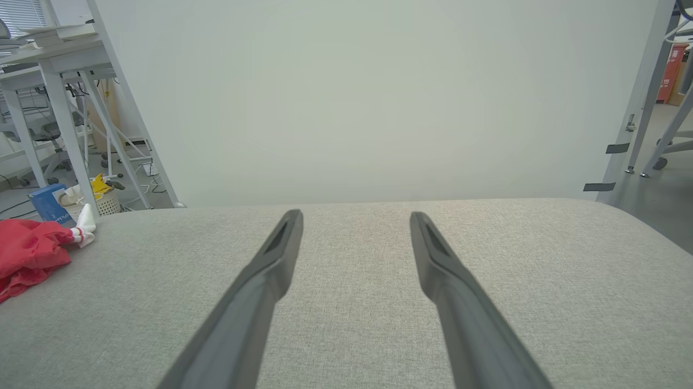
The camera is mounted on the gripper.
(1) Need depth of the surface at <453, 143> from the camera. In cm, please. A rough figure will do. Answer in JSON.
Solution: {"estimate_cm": 62}
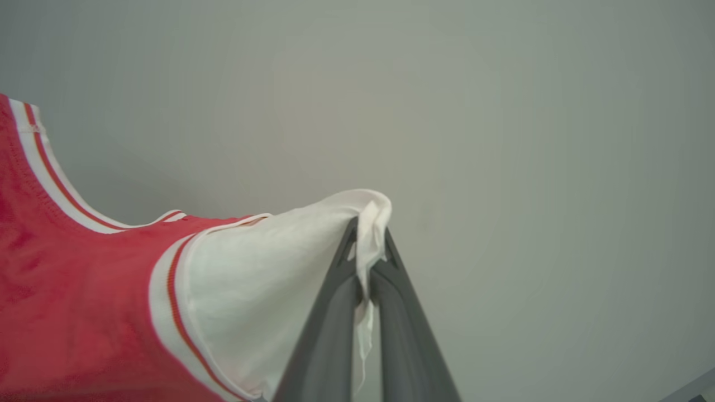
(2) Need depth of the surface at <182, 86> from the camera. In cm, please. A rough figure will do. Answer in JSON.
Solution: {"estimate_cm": 38}
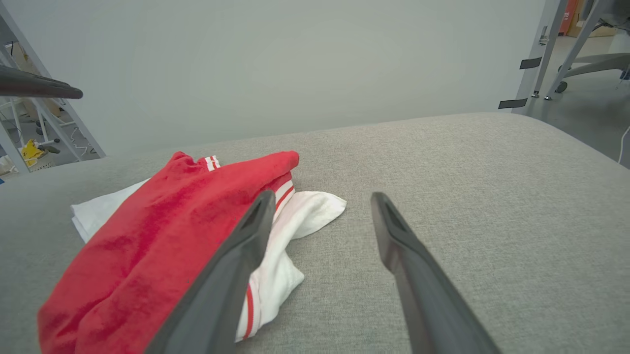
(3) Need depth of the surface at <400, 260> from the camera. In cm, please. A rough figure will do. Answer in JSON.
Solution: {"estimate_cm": 8}
